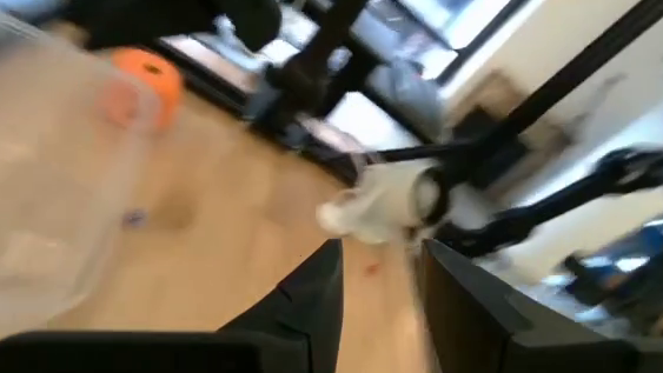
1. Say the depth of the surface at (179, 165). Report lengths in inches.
22.8 inches
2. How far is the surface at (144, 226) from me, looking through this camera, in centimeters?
47.4 centimeters
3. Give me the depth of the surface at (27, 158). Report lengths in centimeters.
43.8 centimeters
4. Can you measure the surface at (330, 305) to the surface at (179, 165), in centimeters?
55.2 centimeters
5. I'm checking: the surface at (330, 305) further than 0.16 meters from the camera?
no
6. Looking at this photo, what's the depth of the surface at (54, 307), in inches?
14.2 inches
